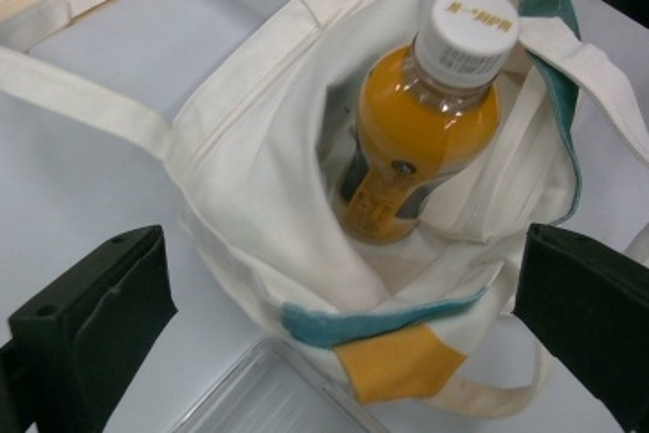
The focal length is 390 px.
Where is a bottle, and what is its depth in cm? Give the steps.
Position in the image: (428, 103)
Opposite edges: (359, 101), (492, 135)
Span in pixels = sqrt((492 - 359)^2 + (135 - 101)^2) = 137 px
True span: about 5.5 cm
Distance = focal length * true span / span in pixels = 390 * 5.5 / 137 = 15.7 cm
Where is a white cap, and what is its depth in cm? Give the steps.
Position in the image: (467, 35)
Opposite edges: (415, 44), (514, 44)
Span in pixels = 514 - 415 = 99 px
True span: about 3.1 cm
Distance = focal length * true span / span in pixels = 390 * 3.1 / 99 = 12.2 cm
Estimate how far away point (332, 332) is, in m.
0.16
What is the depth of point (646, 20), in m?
0.40
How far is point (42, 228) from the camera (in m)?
0.25
